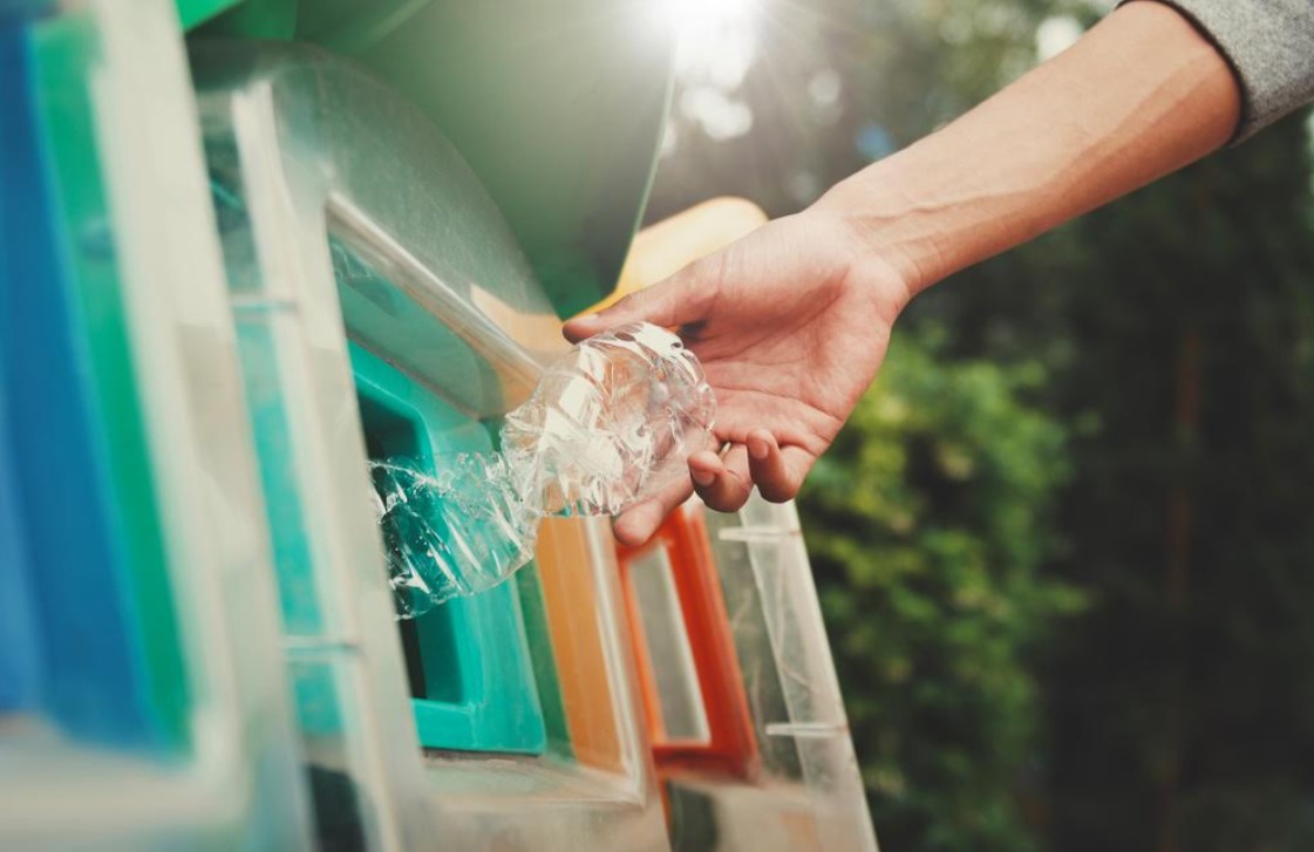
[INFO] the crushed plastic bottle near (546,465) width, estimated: 0.056 meters
